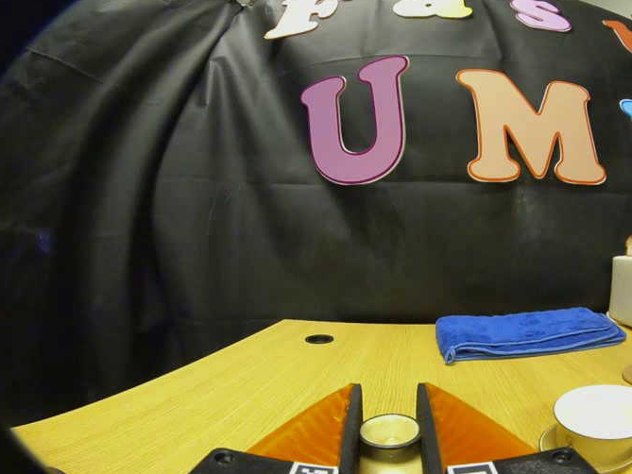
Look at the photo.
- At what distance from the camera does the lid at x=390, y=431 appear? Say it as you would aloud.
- Four inches
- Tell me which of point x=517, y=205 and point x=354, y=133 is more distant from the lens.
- Point x=354, y=133
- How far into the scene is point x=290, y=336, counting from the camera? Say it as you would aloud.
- Twenty-three inches
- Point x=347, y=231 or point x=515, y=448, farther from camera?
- Point x=347, y=231
